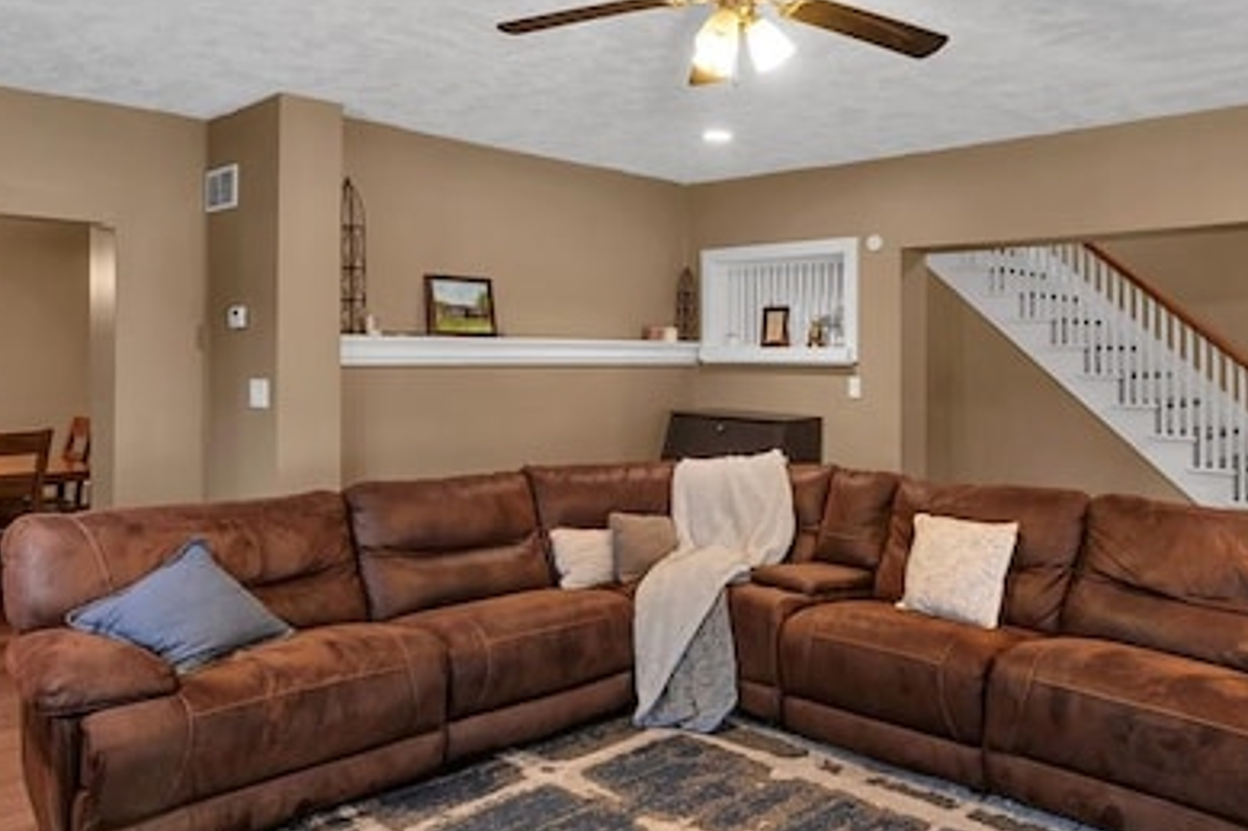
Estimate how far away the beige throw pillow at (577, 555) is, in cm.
438.3
